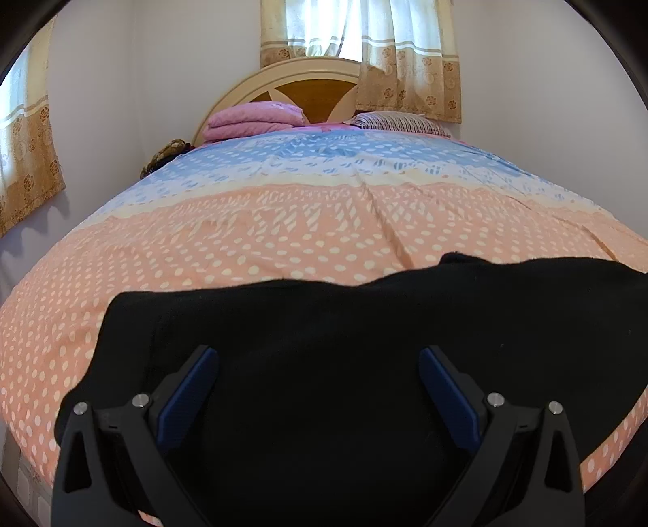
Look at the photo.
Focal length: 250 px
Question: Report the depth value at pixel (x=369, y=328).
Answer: roughly 11.7 cm

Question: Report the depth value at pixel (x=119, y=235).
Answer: roughly 29.1 cm

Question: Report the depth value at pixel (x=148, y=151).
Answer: roughly 154.6 cm

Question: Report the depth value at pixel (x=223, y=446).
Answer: roughly 8.1 cm

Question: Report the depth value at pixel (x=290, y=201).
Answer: roughly 31.8 cm

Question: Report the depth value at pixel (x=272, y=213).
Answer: roughly 29.4 cm

